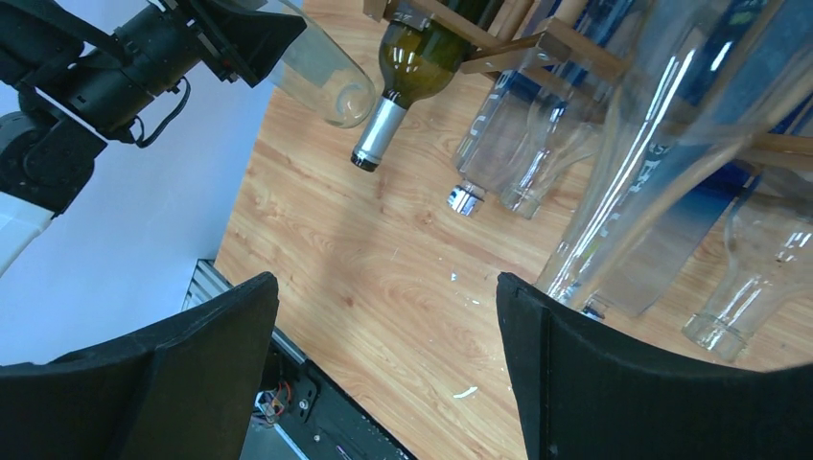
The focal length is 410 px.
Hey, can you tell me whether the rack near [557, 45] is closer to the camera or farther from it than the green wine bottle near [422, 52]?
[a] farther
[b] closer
b
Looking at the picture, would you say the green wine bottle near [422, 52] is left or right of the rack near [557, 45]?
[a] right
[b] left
b
